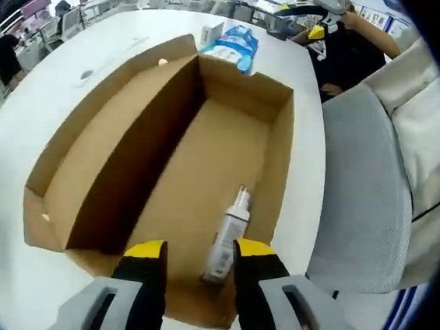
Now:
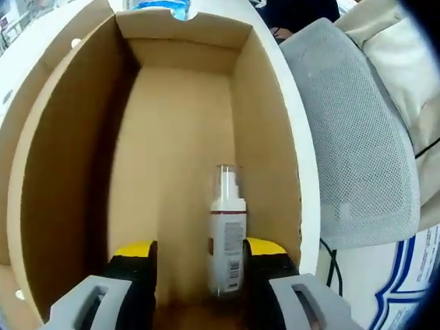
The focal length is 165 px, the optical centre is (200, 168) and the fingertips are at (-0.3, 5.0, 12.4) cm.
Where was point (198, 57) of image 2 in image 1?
[251, 104]
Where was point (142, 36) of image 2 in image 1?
[214, 77]
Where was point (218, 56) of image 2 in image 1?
[265, 107]
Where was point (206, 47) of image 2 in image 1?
[258, 98]
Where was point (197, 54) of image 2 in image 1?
[250, 102]
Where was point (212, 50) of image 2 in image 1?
[262, 102]
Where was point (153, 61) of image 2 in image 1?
[217, 95]
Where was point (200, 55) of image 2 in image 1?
[252, 103]
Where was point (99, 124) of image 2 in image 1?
[167, 133]
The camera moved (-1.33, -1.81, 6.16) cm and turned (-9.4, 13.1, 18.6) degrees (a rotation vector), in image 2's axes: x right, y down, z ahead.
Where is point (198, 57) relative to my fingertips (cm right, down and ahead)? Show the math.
Match in image 1: (251, 104)
Lens distortion: too large to triangulate
Depth ≈ 17.4 cm
Right of the camera ≈ -0.2 cm
Down from the camera ≈ -14.0 cm
From the fingertips = (right, down, depth) - fingertips = (-0.2, -14.0, 17.4) - (-0.3, 5.0, 12.4) = (0.1, -19.0, 5.0) cm
Between the fingers? no
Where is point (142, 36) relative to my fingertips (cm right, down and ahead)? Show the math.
Match in image 1: (214, 77)
Lens distortion: too large to triangulate
Depth ≈ 13.4 cm
Right of the camera ≈ -6.6 cm
Down from the camera ≈ -14.9 cm
From the fingertips = (right, down, depth) - fingertips = (-6.6, -14.9, 13.4) - (-0.3, 5.0, 12.4) = (-6.3, -19.9, 1.0) cm
Between the fingers? no
